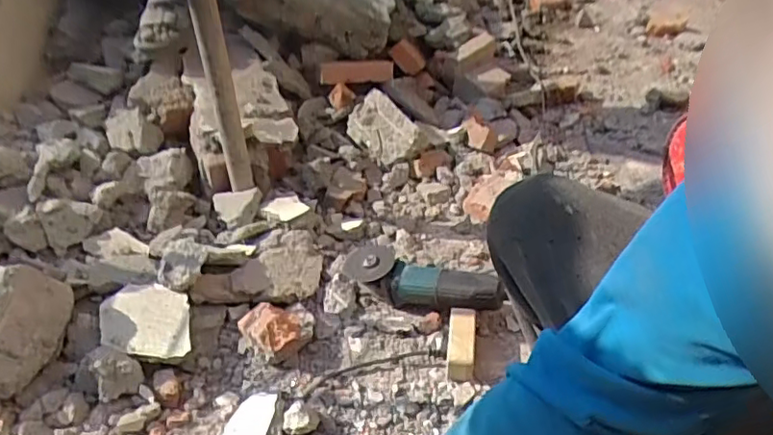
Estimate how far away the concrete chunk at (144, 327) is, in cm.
92.9
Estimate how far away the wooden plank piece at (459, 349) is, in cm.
91.4
